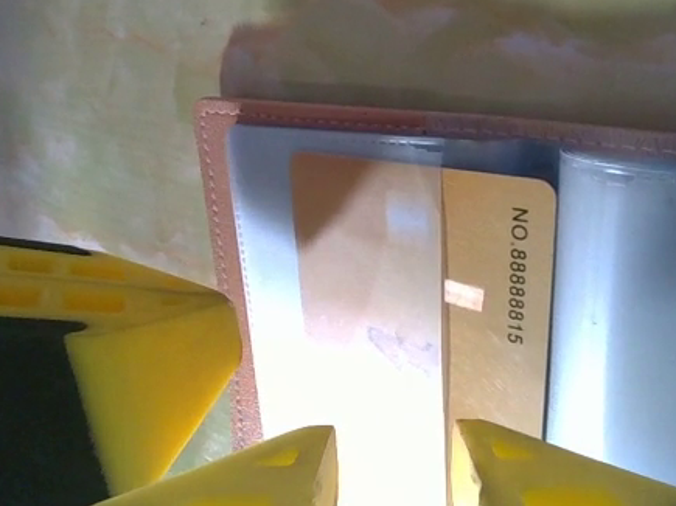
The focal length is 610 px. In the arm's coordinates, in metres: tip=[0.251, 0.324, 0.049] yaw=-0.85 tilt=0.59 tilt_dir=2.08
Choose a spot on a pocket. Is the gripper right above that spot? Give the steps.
Pocket: pixel (383, 300)
Where the gripper would land: (473, 367)
Error right in the picture ≈ -0.019 m
Error up in the picture ≈ 0.010 m
Picture right, in the arm's axes = (cos(yaw), sin(yaw)) = (cos(-0.85), sin(-0.85)) = (0.660, -0.751)
Picture up, in the arm's axes = (-sin(yaw), cos(yaw)) = (0.751, 0.660)
Move = error right × picture right + error up × picture up = -0.019 × (0.660, -0.751) + 0.010 × (0.751, 0.660) = (-0.005, 0.021) m
Target = tip + move = (0.251, 0.324) + (-0.005, 0.021) = (0.246, 0.345) m
Distance to move = √((-0.005)² + 0.021²) = 0.022 m
Lined up (within 0.02 m)? 0.022 ≥ 0.02, so no
